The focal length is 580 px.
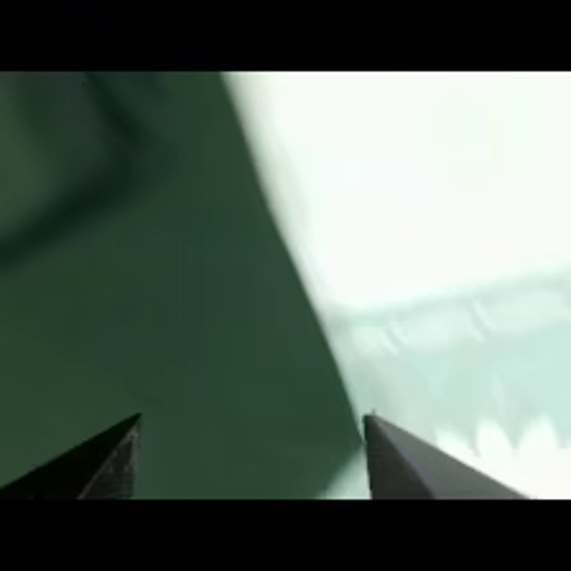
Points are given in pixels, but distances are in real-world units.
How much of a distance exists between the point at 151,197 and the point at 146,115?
3.8 cm

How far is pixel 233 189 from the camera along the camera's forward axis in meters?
0.28

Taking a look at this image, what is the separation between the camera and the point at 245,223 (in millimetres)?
280

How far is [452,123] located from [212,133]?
103 mm

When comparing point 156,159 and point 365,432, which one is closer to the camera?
point 365,432

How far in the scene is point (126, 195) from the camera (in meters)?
0.29

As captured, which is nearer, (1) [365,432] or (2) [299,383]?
(1) [365,432]

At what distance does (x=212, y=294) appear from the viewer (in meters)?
0.30

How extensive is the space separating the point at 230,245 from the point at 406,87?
0.11 m

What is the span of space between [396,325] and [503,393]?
2.33 inches

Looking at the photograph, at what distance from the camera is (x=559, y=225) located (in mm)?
240

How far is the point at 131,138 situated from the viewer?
27.8cm

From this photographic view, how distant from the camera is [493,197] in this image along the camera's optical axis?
24.3 centimetres

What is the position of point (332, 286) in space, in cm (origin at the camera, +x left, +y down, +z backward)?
(-4.1, -1.5, -28.0)

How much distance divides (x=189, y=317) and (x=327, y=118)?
12.2cm

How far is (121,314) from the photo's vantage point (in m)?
0.32

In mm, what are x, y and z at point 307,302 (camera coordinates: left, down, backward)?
(-29, -7, -288)

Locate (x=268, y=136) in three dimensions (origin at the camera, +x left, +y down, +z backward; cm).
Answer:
(-0.9, -8.0, -25.9)

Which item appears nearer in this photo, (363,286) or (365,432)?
(365,432)

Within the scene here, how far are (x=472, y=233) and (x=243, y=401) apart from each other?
14.5 centimetres

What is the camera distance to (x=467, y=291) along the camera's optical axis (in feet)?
0.86
